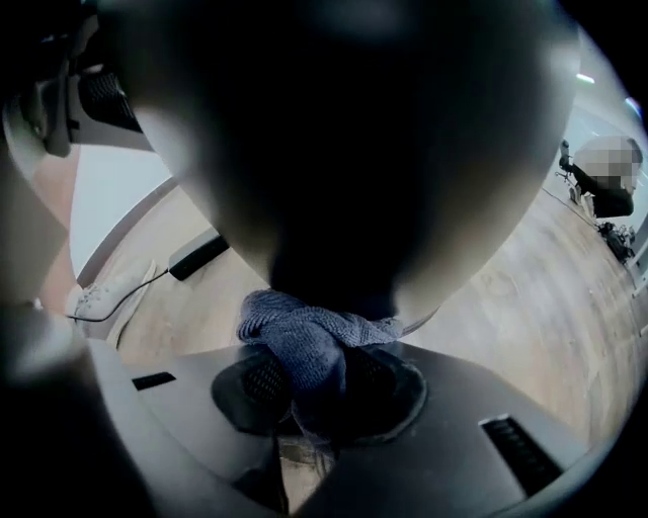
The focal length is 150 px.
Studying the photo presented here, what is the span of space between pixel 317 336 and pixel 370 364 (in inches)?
1.21

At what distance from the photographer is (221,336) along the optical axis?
150 mm

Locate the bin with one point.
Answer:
(354, 152)

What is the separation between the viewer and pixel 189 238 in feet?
0.98

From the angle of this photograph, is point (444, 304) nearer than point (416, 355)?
No

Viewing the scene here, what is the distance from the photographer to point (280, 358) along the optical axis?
0.07 metres

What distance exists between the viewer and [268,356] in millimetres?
66

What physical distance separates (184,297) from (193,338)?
0.08 metres

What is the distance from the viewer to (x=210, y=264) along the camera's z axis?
0.761 feet

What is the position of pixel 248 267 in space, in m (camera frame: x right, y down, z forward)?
(-0.111, 0.017, 0.216)

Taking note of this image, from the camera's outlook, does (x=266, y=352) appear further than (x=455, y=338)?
No

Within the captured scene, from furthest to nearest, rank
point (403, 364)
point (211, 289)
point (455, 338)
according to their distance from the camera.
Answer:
point (211, 289)
point (455, 338)
point (403, 364)

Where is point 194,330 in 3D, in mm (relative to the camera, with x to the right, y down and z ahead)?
(-168, 97, 155)

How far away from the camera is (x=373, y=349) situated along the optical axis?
7.0cm

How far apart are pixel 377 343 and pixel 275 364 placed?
0.06 meters

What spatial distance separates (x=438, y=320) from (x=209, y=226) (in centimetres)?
45.8

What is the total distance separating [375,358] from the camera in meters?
0.06

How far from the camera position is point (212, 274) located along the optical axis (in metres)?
0.22
